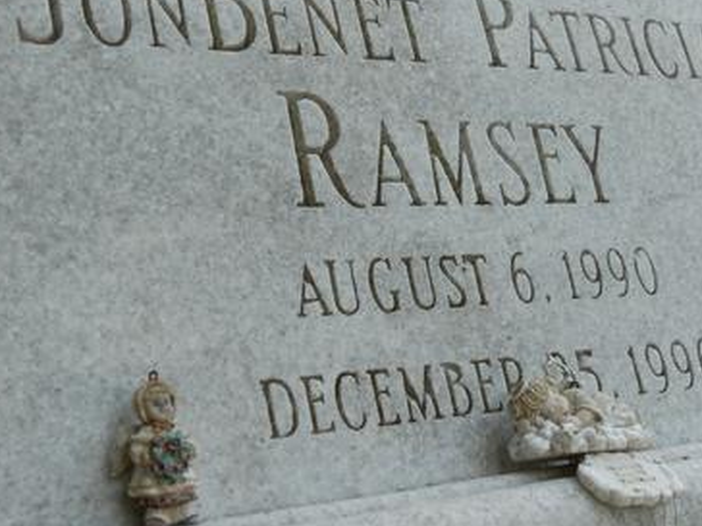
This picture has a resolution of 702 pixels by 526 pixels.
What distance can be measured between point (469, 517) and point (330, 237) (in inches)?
28.6

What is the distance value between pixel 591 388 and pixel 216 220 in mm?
1063

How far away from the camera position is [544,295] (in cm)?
312

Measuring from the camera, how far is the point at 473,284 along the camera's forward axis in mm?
3010

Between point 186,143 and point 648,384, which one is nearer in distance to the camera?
point 186,143

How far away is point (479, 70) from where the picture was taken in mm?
3235

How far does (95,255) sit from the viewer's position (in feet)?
8.14

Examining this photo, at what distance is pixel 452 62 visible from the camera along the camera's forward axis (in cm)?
319

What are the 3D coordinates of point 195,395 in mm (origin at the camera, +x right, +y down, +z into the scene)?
(-321, 274, 2524)

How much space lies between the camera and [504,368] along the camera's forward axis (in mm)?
2976

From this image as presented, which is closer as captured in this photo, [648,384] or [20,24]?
[20,24]

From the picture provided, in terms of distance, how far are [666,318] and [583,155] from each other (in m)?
0.50

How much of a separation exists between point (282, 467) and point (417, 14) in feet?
4.22

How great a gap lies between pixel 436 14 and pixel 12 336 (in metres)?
1.48

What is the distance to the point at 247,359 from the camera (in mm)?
2610

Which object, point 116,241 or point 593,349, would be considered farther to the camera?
point 593,349

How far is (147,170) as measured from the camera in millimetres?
2598

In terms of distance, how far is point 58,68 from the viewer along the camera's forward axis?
256 cm

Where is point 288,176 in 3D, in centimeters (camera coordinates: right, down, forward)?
(-14, -20, 280)

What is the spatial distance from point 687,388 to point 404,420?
35.8 inches

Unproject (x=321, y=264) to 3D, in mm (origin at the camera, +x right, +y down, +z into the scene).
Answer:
(-68, 4, 2779)
